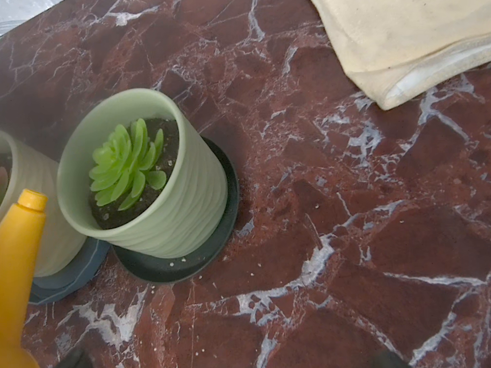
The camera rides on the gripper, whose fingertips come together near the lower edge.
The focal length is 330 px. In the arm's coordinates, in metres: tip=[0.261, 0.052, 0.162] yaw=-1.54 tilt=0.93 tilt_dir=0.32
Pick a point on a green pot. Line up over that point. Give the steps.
Green pot: pixel (178, 222)
Spot straight below the gripper: (314, 343)
Gap right in the picture ≈ -0.075 m
Gap up in the picture ≈ 0.070 m
Picture right, in the arm's axes = (cos(yaw), sin(yaw)) = (cos(-1.54), sin(-1.54)) = (0.031, -1.000)
Picture up, in the arm's axes = (-sin(yaw), cos(yaw)) = (1.000, 0.031)
Move = gap right · picture right + gap up · picture up = -0.075 · (0.031, -1.000) + 0.070 · (1.000, 0.031) = (0.068, 0.077) m
Goal = tip + move = (0.261, 0.052) + (0.068, 0.077) = (0.329, 0.129) m
Distance to move = √(0.068² + 0.077²) = 0.103 m
Lined up to begin with (within 0.02 m)? 0.103 ≥ 0.02, so no
